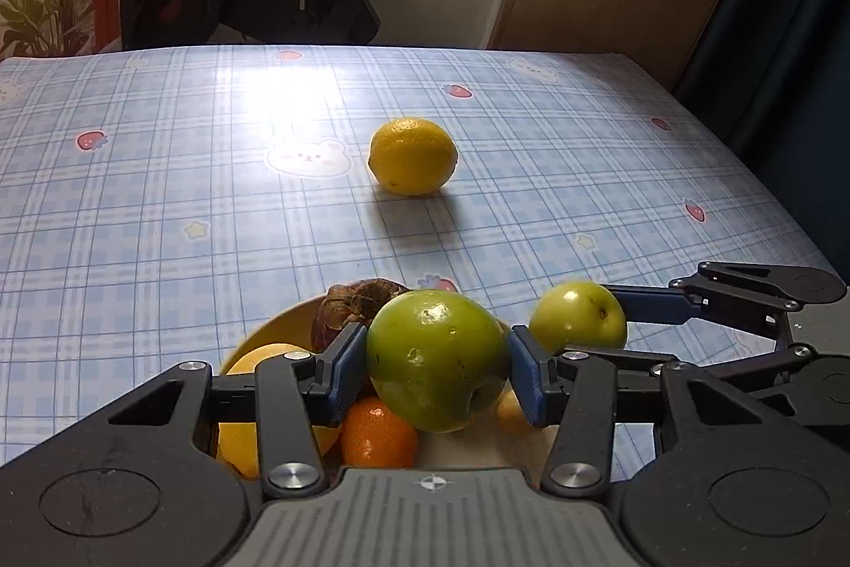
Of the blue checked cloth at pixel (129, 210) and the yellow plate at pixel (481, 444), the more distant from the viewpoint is the blue checked cloth.
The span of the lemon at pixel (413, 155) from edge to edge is 2.4 inches.
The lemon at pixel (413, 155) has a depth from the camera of 12.4 inches.
